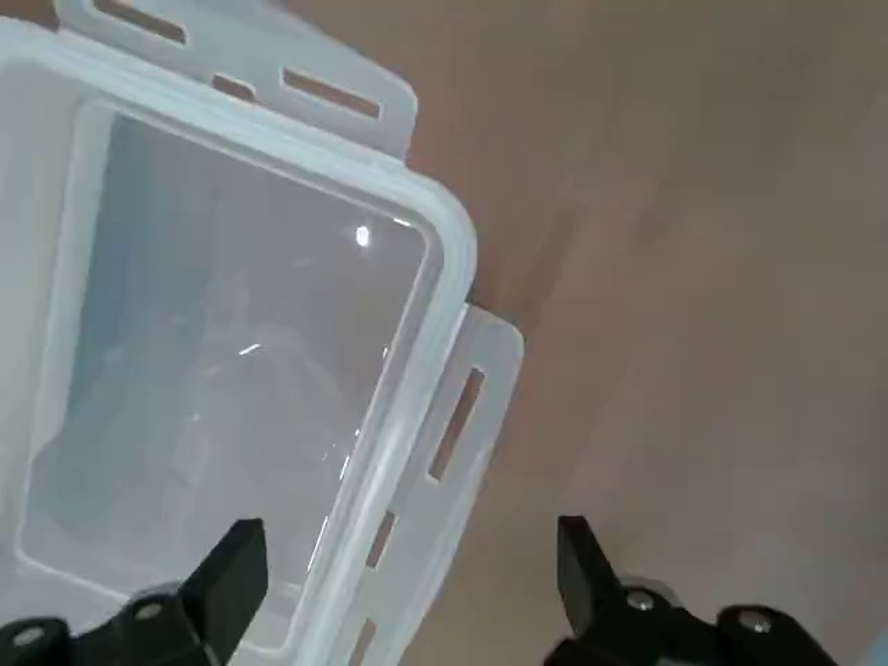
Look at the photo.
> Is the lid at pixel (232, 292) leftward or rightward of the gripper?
left
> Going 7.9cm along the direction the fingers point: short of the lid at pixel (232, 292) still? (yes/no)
yes
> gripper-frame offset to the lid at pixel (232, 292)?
left 10.2cm, up 6.2cm, forward 12.9cm
